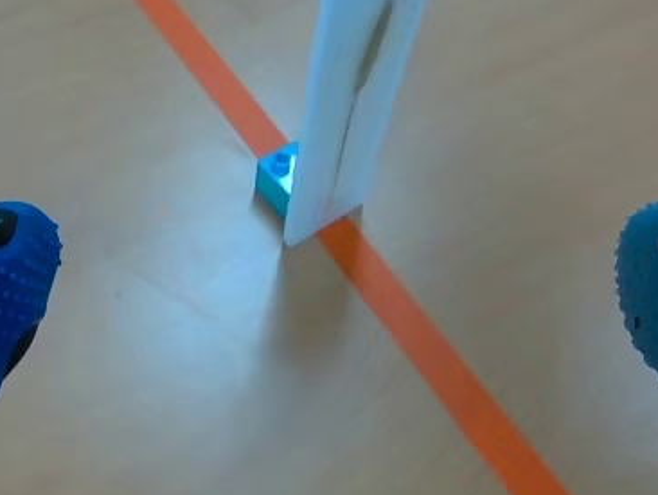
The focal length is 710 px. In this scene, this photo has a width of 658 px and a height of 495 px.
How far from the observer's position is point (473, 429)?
0.954 feet

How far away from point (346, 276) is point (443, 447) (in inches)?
3.20

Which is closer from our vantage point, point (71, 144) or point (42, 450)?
point (42, 450)

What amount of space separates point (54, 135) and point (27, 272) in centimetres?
25.1

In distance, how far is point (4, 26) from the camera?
356mm

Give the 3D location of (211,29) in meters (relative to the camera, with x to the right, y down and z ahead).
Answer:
(-0.065, -0.119, 0.378)

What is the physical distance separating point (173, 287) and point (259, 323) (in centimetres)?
4.0

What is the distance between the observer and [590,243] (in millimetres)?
346

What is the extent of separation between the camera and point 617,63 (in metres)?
0.414

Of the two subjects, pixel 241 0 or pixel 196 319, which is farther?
pixel 241 0

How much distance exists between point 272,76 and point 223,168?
0.216ft

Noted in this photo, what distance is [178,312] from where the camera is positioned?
0.967 feet

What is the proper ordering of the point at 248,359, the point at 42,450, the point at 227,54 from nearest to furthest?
the point at 42,450 < the point at 248,359 < the point at 227,54

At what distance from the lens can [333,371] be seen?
0.961 ft

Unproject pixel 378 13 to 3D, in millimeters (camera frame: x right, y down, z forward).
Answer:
(16, -77, 231)

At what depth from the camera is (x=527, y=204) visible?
1.155 feet

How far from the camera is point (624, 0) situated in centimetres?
44.6

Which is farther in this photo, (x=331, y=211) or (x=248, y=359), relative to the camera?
(x=331, y=211)

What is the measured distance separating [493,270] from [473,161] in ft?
0.205

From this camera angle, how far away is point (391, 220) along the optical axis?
33.4 centimetres

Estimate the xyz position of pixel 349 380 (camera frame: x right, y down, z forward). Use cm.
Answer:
(0.8, 5.4, 29.2)

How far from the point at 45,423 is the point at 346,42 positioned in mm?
178

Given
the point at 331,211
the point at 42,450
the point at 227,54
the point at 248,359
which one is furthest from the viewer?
the point at 227,54
